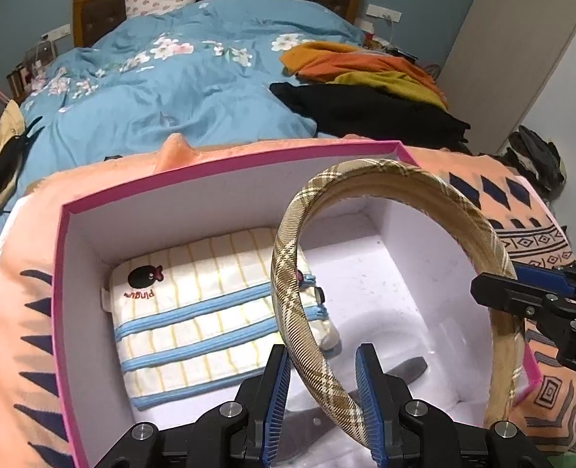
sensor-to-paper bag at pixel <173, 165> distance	No paper bag visible
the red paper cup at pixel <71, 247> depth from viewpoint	Not in frame
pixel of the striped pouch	<206, 323>
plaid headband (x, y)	<288, 275>
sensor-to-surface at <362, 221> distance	32.9 cm
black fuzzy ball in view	No
